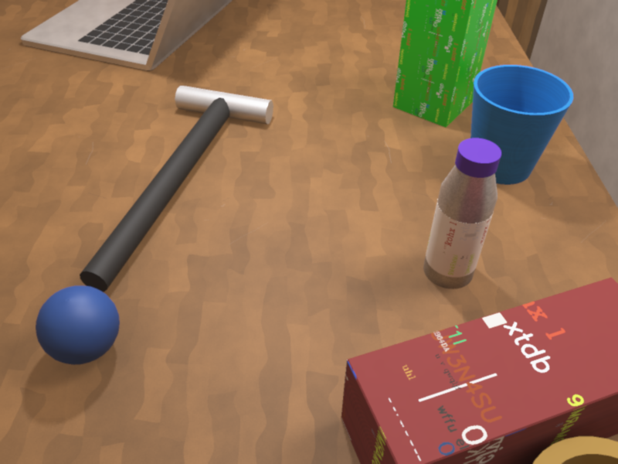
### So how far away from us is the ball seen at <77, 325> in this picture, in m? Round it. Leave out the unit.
0.39

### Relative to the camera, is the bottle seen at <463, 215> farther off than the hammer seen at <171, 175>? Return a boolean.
false

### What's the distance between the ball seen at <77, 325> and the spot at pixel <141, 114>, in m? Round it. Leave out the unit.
0.34

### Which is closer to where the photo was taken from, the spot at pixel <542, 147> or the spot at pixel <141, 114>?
spot at pixel <542, 147>

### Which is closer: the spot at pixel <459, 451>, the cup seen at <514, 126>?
spot at pixel <459, 451>

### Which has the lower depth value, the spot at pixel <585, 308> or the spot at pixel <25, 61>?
spot at pixel <585, 308>

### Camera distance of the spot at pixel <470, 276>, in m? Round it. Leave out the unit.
0.48

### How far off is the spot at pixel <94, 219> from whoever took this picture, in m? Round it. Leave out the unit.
0.54

